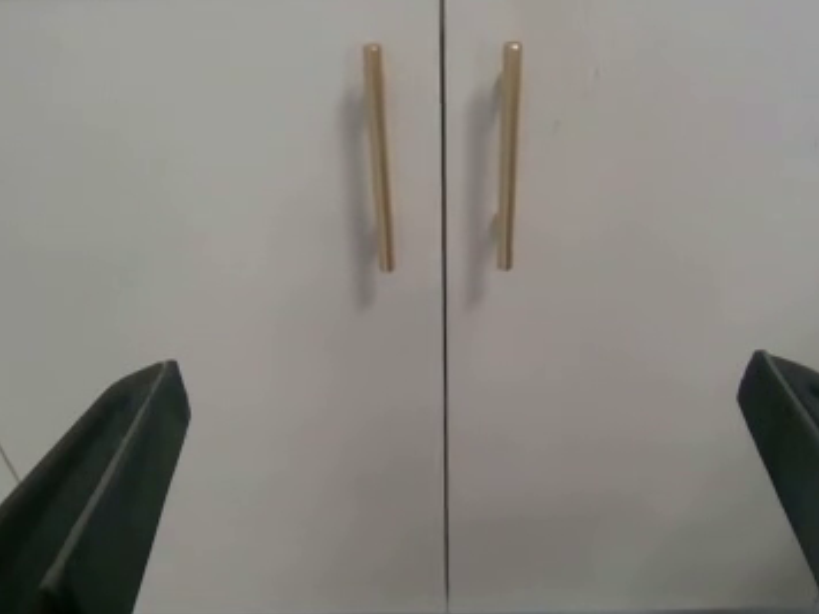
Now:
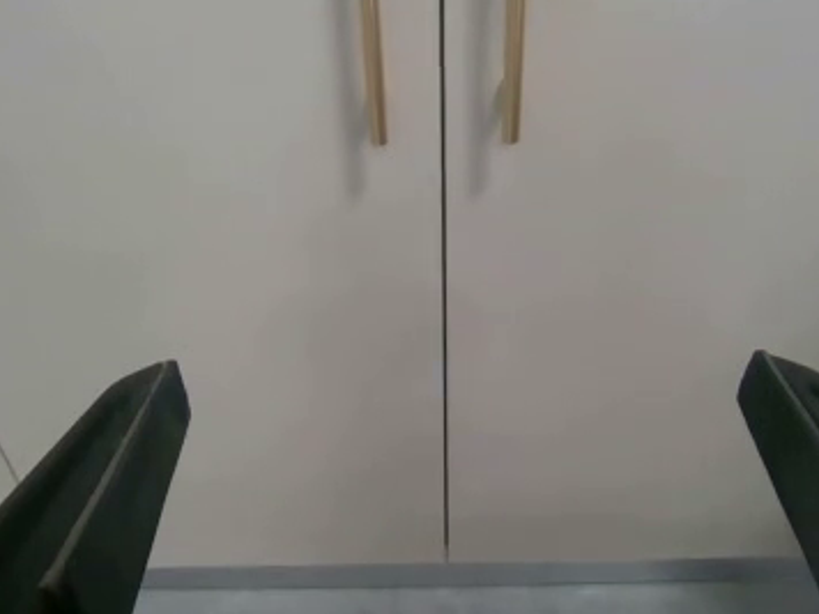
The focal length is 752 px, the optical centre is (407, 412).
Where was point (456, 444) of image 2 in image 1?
[456, 511]
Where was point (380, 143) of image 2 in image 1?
[388, 265]
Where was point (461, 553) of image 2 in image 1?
[461, 601]
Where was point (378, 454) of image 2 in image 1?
[383, 519]
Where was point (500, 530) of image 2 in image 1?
[496, 584]
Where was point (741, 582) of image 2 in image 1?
out of view
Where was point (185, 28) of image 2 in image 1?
[214, 170]
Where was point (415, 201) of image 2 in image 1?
[418, 309]
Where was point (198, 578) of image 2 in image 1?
out of view
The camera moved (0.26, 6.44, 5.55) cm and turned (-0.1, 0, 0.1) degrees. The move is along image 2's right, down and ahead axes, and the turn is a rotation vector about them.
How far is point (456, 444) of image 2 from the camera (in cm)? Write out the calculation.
Match in image 1: (456, 511)
Lens distortion: small
With the camera's turn undone = (456, 511) rotated by (0.1, 0, -0.1) degrees = (456, 510)
Parallax in y = 510 - 444 = 66 px
Pixels from centre = 510 - 412 = 98 px
Depth = (focal length * move down - pixels from centre * move ahead) / parallax = (752 * 6.44 - 98 * 5.55) / 66 = (4842.88 - 543.9) / 66 = 4298.98 / 66 = 65.1 cm
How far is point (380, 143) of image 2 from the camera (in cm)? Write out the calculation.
Match in image 1: (388, 265)
Lens distortion: small
With the camera's turn undone = (388, 265) rotated by (0.1, 0, -0.1) degrees = (388, 264)
Parallax in y = 264 - 143 = 121 px
Pixels from centre = 264 - 412 = -148 px
Depth = (focal length * move down - pixels from centre * move ahead) / parallax = (752 * 6.44 - (-148) * 5.55) / 121 = (4842.88 - (-821.4)) / 121 = 5664.28 / 121 = 46.8 cm
